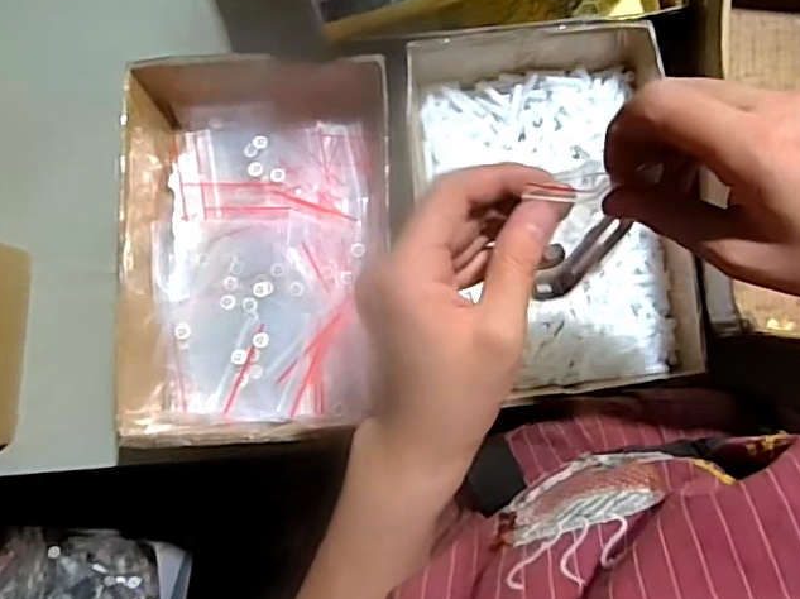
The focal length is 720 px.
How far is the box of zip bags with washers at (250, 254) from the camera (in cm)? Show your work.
Edge pixels: (250, 57), (250, 444)
Physical size ≈ 26.7 cm
Apparent size = 444 - 57 = 387 px
Depth = focal length × physical size / apparent size = 720 × 26.7 / 387 = 49.7 cm
